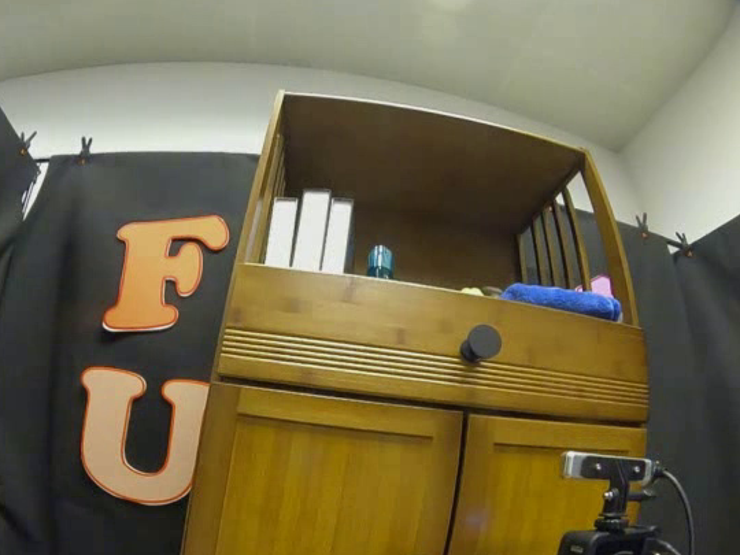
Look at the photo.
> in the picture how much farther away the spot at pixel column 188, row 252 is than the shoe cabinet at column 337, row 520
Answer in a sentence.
It's 0.541 metres deeper.
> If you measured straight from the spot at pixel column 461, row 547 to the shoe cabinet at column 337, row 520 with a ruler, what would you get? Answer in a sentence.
My estimate is 0.146 metres.
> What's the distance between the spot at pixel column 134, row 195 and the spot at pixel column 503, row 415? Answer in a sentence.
My estimate is 1.019 metres.
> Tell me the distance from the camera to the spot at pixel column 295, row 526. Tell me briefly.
0.364 metres.
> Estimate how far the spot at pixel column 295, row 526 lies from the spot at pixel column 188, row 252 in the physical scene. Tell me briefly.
approx 0.734 metres
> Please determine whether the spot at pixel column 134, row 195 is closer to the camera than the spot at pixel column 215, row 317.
no
